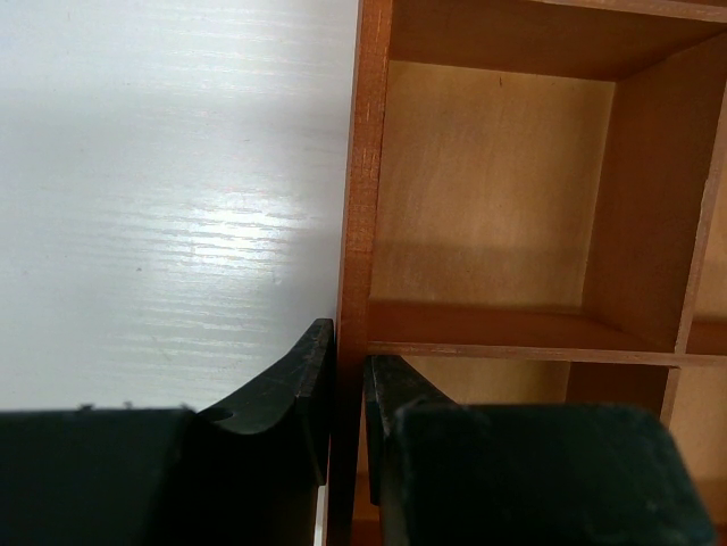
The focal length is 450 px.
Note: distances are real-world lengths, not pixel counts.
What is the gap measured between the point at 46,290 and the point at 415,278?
0.508 ft

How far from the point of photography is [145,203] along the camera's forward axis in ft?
0.592

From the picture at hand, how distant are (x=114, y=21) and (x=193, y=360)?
138 mm

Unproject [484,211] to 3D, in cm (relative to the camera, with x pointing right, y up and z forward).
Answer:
(4.9, 2.9, 18.6)

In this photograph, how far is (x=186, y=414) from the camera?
0.034 meters

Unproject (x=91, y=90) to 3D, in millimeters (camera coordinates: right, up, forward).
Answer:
(-108, 74, 173)

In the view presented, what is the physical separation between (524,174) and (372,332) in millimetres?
104

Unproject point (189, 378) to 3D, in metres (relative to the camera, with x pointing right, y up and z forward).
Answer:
(-0.077, -0.043, 0.193)

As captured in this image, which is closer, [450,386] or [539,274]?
[450,386]

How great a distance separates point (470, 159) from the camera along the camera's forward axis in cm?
18.3

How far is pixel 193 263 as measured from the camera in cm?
18.6

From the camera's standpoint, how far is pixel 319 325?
0.131 metres

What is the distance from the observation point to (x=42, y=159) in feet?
0.576

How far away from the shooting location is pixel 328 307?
0.194 meters

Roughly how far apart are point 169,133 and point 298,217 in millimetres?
60

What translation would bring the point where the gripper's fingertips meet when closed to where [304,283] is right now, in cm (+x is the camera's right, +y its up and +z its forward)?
(-2.1, 1.4, 4.1)

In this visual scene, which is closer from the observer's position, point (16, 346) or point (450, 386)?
point (450, 386)

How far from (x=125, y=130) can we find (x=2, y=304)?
0.090 m

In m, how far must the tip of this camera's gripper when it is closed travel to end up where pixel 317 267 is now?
0.049

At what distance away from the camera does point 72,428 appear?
0.110ft

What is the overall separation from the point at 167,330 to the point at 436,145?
137 millimetres

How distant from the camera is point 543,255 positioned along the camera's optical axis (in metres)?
0.188

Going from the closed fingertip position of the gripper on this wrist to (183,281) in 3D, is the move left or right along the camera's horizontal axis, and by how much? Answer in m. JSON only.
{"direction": "left", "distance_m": 0.071}

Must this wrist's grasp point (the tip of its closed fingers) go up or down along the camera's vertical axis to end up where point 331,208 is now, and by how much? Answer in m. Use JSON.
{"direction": "up", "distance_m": 0.046}
